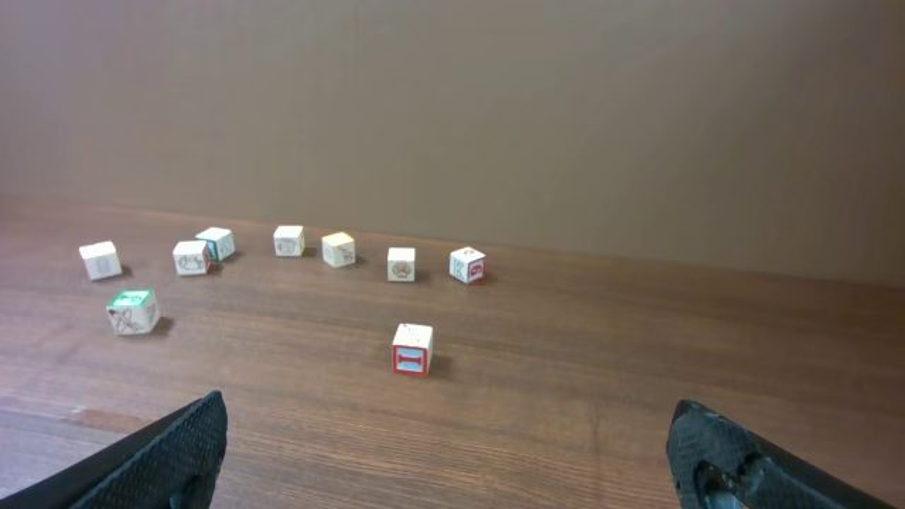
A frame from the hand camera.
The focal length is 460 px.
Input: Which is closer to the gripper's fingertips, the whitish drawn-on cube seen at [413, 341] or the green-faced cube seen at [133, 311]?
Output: The whitish drawn-on cube.
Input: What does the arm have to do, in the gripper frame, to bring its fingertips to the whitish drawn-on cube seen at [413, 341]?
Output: 0.030 m left; 0.152 m down; 0.242 m forward.
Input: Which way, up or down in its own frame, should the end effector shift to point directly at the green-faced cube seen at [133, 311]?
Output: Down.
